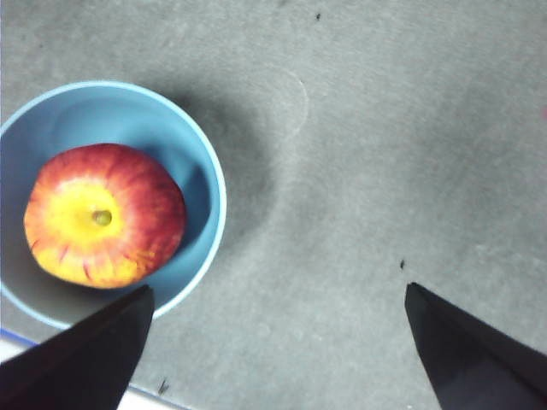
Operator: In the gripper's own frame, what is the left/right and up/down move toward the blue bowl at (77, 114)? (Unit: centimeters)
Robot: Left 10.8 cm and up 4.2 cm.
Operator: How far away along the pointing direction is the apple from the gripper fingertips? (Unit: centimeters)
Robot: 5.9 cm.
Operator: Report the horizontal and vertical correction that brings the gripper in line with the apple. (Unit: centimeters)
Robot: Left 8.1 cm and up 0.4 cm.
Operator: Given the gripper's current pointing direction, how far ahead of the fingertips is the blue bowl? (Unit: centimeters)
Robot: 10.5 cm.
